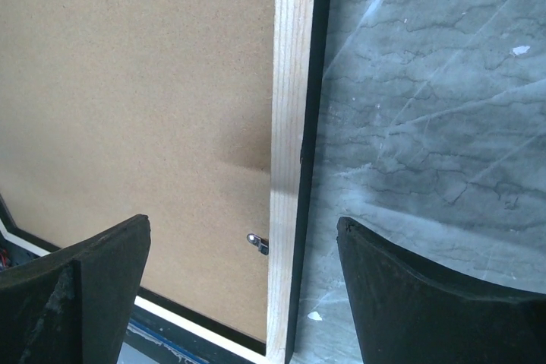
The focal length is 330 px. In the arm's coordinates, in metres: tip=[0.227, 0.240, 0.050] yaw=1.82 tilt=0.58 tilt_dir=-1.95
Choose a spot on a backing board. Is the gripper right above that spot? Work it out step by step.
Backing board: pixel (111, 94)
Spot straight below the gripper: (271, 190)
Gap right in the image ≈ -0.106 m
Gap up in the image ≈ 0.036 m
Image right, in the arm's axes = (cos(yaw), sin(yaw)) = (cos(1.82), sin(1.82)) = (-0.247, 0.969)
Image up, in the arm's axes = (-sin(yaw), cos(yaw)) = (-0.969, -0.247)
Move = gap right × image right + gap up × image up = -0.106 × (-0.247, 0.969) + 0.036 × (-0.969, -0.247) = (-0.009, -0.112) m
New position = tip + move = (0.227, 0.240) + (-0.009, -0.112) = (0.218, 0.128) m
Length of the move = √((-0.009)² + (-0.112)²) = 0.112 m
Lined up (within 0.02 m)? 0.112 ≥ 0.02, so no
